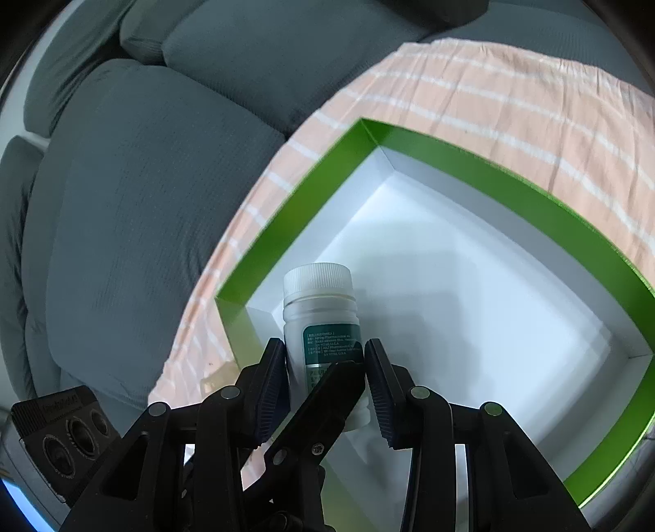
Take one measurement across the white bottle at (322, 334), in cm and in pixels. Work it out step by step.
True size ≈ 3.4 cm
Opposite edges: (284, 338), (359, 331)
Apparent size = √((359 − 284)² + (338 − 331)²) = 75 px
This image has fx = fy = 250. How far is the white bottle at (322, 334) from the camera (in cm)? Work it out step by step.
Depth = focal length × true size / apparent size = 250 × 3.4 / 75 = 11.3 cm
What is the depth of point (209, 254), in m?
0.319
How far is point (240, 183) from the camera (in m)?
0.301
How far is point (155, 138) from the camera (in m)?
0.227
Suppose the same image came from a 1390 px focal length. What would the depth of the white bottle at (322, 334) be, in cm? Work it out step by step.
Depth = focal length × true size / apparent size = 1390 × 3.4 / 75 = 63.0 cm
